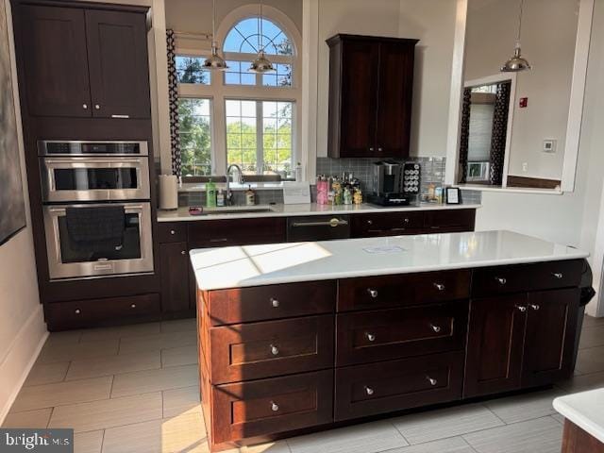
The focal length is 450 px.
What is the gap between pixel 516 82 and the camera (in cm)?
604

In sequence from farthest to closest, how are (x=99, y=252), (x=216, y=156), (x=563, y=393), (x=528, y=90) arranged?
(x=216, y=156) > (x=528, y=90) > (x=99, y=252) > (x=563, y=393)

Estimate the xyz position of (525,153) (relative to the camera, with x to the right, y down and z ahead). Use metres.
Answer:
(2.96, -0.97, 5.98)

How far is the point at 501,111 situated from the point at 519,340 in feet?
15.8

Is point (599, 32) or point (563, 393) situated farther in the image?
point (599, 32)

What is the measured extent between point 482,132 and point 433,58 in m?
2.73

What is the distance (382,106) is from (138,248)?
2.65 metres

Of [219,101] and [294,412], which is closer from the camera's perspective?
[294,412]

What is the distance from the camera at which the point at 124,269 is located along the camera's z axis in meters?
3.56

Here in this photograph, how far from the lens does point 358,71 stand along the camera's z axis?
14.1 ft

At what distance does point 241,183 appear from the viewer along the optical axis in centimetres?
470

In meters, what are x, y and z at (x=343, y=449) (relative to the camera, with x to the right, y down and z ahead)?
(0.20, 1.07, 2.17)

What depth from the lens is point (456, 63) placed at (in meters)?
4.32

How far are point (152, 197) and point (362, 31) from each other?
2.67m

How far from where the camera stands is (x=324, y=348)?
7.08 feet

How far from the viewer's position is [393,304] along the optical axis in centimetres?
223

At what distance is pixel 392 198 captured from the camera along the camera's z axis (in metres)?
4.32

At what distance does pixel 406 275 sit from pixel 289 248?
0.69 meters

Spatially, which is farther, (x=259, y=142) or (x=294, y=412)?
(x=259, y=142)

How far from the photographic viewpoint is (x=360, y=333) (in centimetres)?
221

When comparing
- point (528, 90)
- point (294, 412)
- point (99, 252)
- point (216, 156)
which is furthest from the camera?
point (216, 156)

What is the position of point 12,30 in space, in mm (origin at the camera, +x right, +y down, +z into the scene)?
(-1958, -1326, 3055)

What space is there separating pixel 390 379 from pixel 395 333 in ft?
0.80
